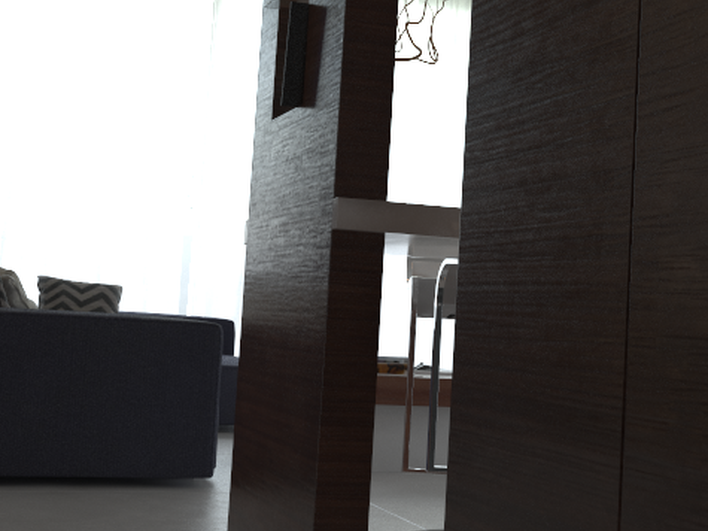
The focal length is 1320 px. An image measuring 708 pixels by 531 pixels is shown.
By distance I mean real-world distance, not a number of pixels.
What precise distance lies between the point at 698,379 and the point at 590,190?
0.32 meters

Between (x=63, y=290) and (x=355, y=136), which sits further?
(x=63, y=290)

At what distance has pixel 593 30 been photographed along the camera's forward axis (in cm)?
152

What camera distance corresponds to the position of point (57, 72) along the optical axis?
7262mm

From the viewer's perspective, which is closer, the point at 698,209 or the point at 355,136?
the point at 698,209

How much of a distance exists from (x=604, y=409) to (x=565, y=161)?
31 cm

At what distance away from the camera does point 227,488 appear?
13.4 ft

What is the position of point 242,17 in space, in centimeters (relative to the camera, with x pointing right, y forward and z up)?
(-64, 749, 142)

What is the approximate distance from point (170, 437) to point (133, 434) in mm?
111

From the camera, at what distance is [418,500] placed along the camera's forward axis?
13.2ft

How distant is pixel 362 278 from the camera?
2.53 meters

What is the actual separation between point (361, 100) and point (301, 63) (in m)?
0.33

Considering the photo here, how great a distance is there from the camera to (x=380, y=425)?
15.5ft

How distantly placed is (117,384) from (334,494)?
5.29 ft

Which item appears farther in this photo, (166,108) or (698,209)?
(166,108)

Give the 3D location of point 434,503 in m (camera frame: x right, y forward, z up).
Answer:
(0.24, 3.97, -0.71)

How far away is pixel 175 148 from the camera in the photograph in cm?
742

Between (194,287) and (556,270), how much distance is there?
6040mm

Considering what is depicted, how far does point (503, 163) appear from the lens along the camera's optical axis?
1.75m

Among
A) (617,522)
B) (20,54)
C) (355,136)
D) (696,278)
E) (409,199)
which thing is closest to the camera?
(696,278)

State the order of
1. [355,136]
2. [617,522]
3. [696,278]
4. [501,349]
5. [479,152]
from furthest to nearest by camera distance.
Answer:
[355,136]
[479,152]
[501,349]
[617,522]
[696,278]

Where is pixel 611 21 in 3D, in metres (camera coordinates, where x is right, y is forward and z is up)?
(0.29, 1.48, 0.28)

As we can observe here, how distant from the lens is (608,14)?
1.49 meters
